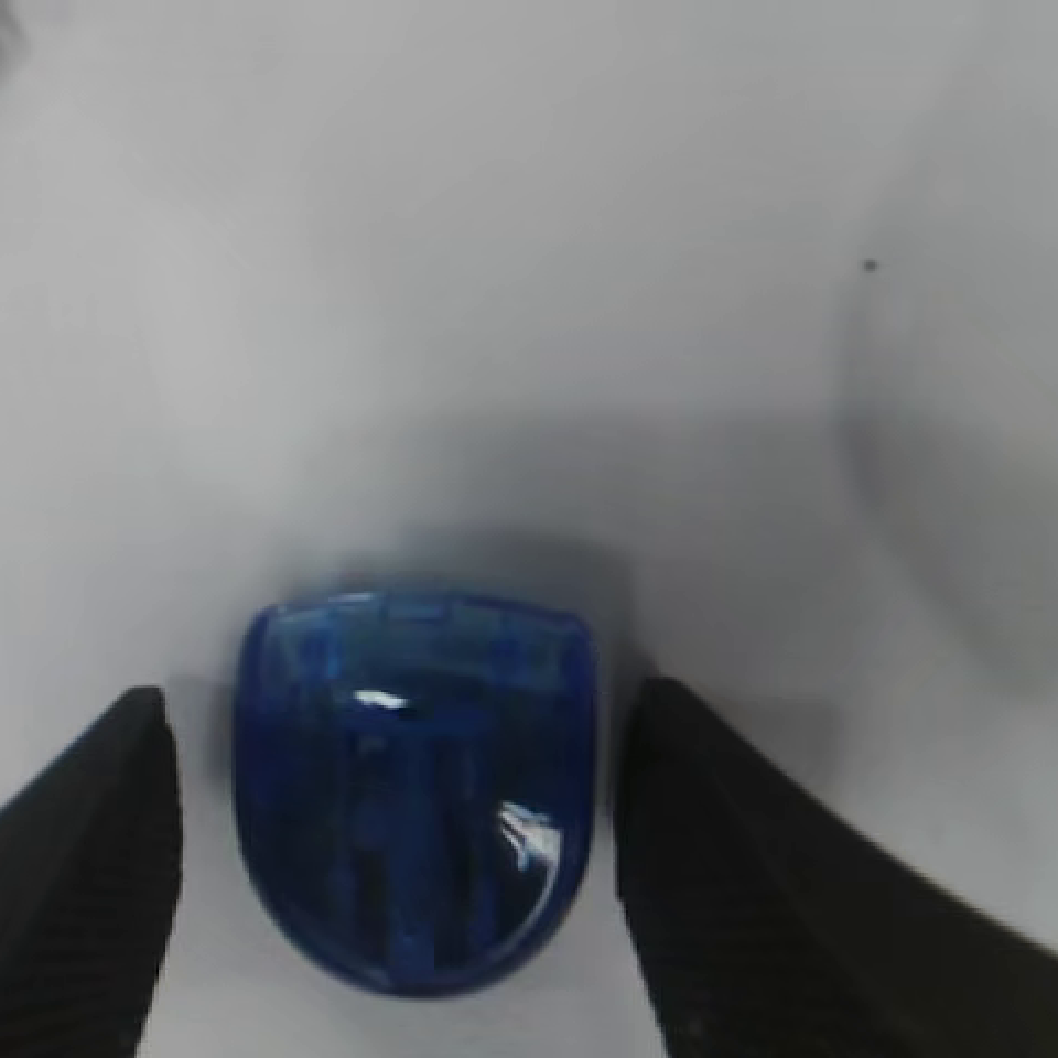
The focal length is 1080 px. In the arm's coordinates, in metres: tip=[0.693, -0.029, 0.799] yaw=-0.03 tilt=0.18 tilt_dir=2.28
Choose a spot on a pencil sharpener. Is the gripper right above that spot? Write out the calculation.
Pencil sharpener: at (417, 796)
Going straight down, the gripper lands at: (392, 714)
Gap right in the picture ≈ 0.004 m
Gap up in the picture ≈ -0.002 m
Picture right, in the arm's axes = (cos(yaw), sin(yaw)) = (cos(-0.03), sin(-0.03)) = (1.000, -0.030)
Picture up, in the arm's axes = (-sin(yaw), cos(yaw)) = (0.030, 1.000)
Move = gap right × picture right + gap up × picture up = 0.004 × (1.000, -0.030) + (-0.002) × (0.030, 1.000) = (0.004, -0.002) m
New position = tip + move = (0.693, -0.029) + (0.004, -0.002) = (0.697, -0.031) m
Length of the move = √(0.004² + (-0.002)²) = 0.004 m
Lined up (within 0.02 m)? 0.004 < 0.02, so yes
